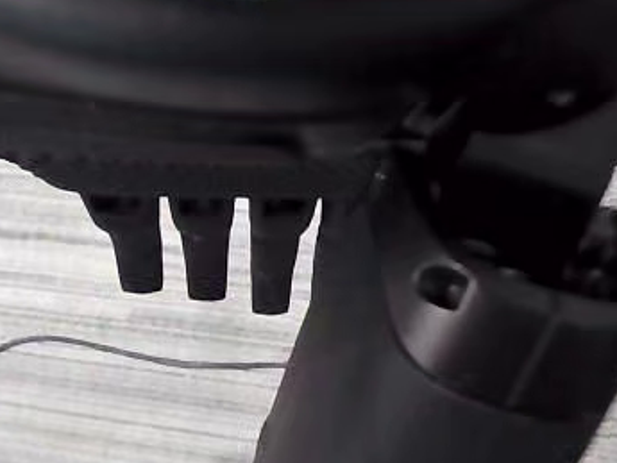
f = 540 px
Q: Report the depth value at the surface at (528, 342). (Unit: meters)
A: 0.060 meters
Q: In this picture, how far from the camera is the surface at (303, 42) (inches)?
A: 2.0 inches
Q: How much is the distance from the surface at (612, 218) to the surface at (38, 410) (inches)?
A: 27.4 inches
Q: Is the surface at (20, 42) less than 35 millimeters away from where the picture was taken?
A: no
